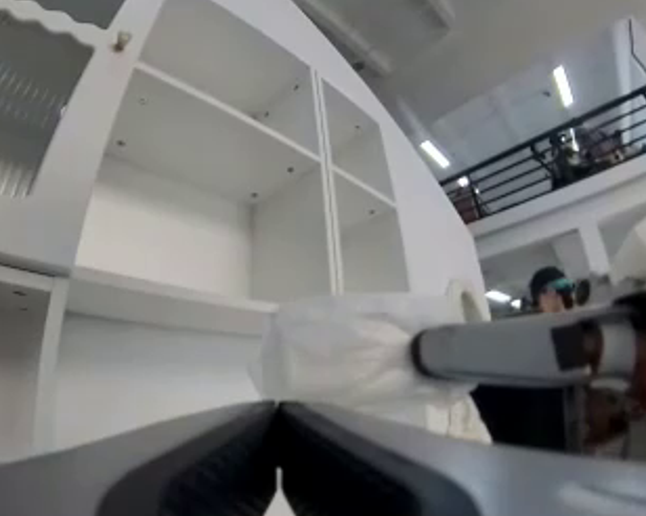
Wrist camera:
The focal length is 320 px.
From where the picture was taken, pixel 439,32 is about 4653 millimeters away.
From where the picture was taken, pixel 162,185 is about 603 millimeters away.
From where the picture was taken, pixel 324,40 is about 1556 millimeters away.
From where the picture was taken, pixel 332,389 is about 145 millimeters away.
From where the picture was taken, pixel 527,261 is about 4646 millimeters away.
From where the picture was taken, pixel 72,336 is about 400 millimeters away.
